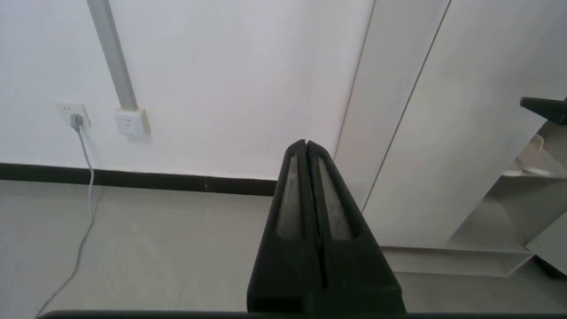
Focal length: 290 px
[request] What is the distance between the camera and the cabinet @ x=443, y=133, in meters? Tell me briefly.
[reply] From where the picture was taken, the cabinet @ x=443, y=133 is about 0.454 m away.
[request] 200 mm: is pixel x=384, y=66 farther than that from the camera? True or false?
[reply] True
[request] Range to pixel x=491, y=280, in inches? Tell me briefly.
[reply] The camera is separated from pixel x=491, y=280 by 31.0 in.
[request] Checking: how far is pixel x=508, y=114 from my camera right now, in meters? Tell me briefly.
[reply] The estimated depth of pixel x=508, y=114 from the camera is 0.435 m.
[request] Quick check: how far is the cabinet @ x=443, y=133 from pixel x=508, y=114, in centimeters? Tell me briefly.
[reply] As the crow flies, the cabinet @ x=443, y=133 to pixel x=508, y=114 is 9.7 cm.
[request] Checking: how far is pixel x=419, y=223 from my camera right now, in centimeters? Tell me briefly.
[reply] From the viewpoint of this photo, pixel x=419, y=223 is 62.0 cm away.
